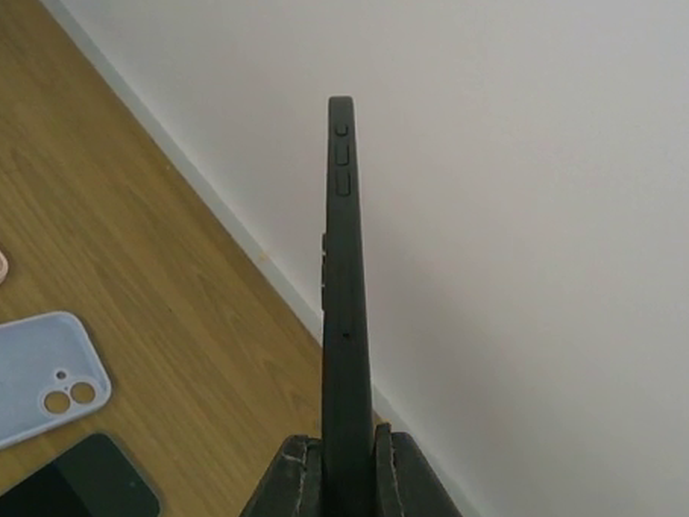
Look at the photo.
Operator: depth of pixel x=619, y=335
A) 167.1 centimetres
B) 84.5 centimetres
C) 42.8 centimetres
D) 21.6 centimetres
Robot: C
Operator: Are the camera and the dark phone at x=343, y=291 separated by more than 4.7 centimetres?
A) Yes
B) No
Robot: A
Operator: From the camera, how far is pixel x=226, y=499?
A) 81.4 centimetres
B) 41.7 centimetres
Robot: B
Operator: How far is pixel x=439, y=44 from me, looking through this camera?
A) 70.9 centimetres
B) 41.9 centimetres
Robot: B
